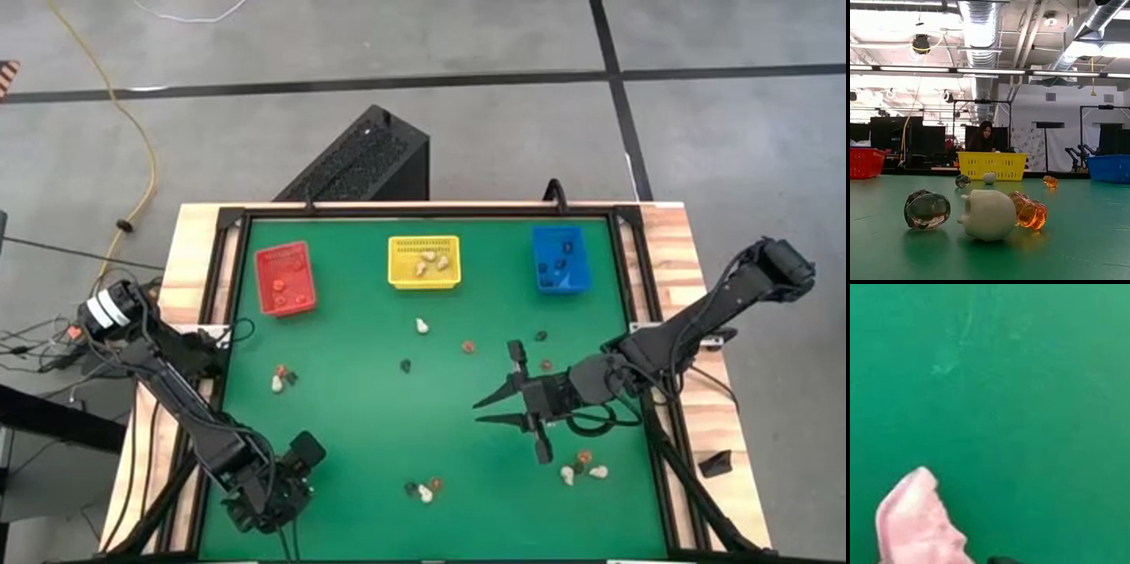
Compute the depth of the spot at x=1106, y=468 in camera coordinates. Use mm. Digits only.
134
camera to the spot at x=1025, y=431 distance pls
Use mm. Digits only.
129
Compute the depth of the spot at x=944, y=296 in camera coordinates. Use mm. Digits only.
126
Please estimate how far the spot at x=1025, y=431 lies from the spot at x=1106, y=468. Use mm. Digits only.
20
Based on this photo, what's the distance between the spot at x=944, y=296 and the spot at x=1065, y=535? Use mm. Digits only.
59
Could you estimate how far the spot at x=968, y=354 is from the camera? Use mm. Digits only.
127
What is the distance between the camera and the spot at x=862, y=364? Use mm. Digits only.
120
